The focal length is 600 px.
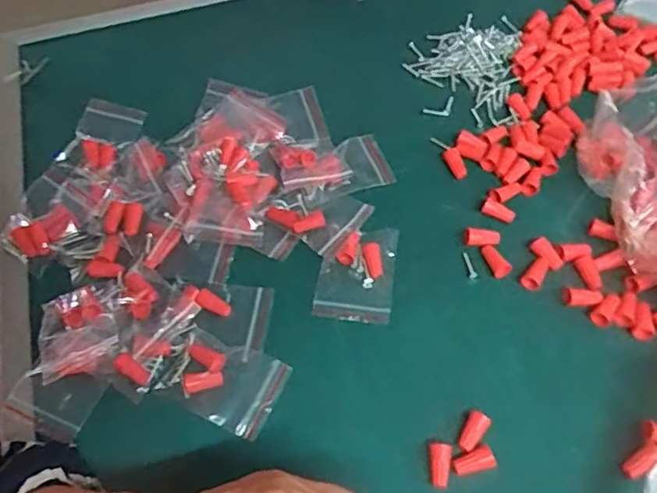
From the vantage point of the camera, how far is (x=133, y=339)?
1.246 ft

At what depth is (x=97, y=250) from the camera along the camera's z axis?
1.358 feet

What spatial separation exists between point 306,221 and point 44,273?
18.5 centimetres

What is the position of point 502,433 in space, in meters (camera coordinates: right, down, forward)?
(0.100, 0.107, 0.343)

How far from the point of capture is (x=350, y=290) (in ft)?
1.300

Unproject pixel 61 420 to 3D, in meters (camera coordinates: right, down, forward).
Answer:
(-0.158, 0.103, 0.352)

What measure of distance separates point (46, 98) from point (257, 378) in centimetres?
35.6

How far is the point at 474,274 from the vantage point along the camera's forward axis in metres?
0.402

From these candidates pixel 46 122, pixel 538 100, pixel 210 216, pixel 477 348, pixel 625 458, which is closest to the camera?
pixel 625 458

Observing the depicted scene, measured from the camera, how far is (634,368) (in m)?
0.361

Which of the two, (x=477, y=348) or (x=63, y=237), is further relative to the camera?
(x=63, y=237)

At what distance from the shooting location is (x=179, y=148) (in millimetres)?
462

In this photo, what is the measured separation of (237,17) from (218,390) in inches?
15.00

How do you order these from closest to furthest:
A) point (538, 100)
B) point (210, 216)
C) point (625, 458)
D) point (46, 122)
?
point (625, 458) → point (210, 216) → point (538, 100) → point (46, 122)

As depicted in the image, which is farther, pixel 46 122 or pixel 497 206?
pixel 46 122

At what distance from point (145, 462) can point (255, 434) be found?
0.065 meters

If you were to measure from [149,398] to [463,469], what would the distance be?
0.617 feet

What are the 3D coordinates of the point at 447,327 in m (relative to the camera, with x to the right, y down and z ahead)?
(0.076, 0.052, 0.383)

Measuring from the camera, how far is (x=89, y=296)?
0.393 meters

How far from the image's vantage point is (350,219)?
1.371 ft

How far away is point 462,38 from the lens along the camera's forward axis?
0.522 m

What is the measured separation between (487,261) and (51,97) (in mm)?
417

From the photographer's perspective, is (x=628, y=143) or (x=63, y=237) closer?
(x=628, y=143)
